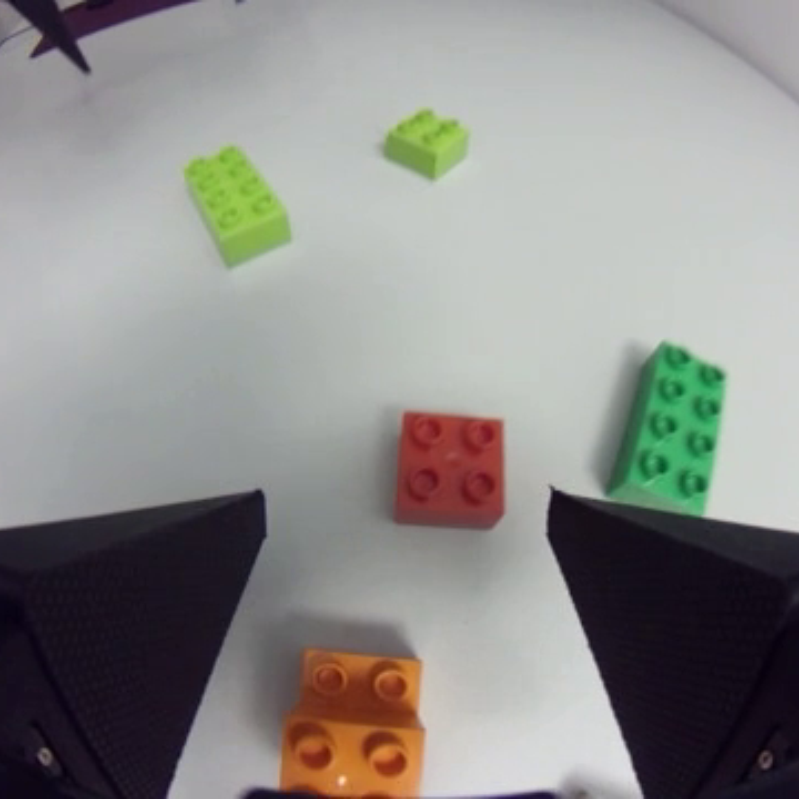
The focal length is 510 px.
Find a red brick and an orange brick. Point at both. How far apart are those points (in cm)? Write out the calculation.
Red brick: at (451, 464), depth ≈ 14.7 cm
Orange brick: at (356, 715), depth ≈ 9.8 cm
Difference across the image ≈ 5.9 cm
Depth difference = 14.7 − 9.8 = 4.9 cm
Total distance = √(difference across the image² + depth difference²) = √(5.9² + 4.9²) = 7.7 cm
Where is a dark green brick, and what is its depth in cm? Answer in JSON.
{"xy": [673, 416], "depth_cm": 15.7}
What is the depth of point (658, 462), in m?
0.150
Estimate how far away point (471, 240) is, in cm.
22.4
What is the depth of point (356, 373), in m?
0.183
